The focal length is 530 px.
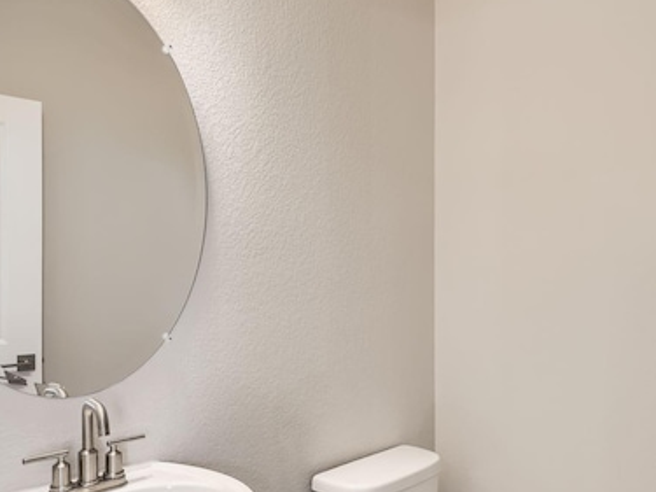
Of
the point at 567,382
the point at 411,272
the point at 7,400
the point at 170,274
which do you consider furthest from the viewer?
the point at 411,272

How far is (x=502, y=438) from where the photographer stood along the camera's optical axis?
1.69 metres

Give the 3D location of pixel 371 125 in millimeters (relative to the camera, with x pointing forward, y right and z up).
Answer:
(1765, 148, 388)

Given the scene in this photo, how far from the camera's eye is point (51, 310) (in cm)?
116

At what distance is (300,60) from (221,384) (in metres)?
0.93

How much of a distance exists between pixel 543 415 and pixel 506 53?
119cm

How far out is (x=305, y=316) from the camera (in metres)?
1.53

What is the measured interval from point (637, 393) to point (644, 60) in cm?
94

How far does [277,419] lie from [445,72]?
4.42 ft

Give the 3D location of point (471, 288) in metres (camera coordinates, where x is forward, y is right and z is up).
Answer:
(1.82, 0.51, -0.15)

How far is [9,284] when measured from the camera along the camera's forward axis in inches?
43.7

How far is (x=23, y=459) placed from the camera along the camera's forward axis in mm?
1064

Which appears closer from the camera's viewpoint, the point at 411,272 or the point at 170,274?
the point at 170,274

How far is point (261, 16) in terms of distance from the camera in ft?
4.94

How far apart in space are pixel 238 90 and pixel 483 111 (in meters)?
0.86

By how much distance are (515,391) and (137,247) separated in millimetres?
1221

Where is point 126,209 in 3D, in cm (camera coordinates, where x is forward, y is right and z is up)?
(127, -45, 8)

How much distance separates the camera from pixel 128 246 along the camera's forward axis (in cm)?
127

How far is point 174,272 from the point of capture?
1299 millimetres

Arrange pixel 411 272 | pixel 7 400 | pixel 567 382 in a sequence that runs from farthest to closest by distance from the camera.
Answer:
1. pixel 411 272
2. pixel 567 382
3. pixel 7 400

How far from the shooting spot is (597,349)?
149cm

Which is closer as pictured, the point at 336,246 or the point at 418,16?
the point at 336,246

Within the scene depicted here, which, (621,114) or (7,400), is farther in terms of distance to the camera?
(621,114)
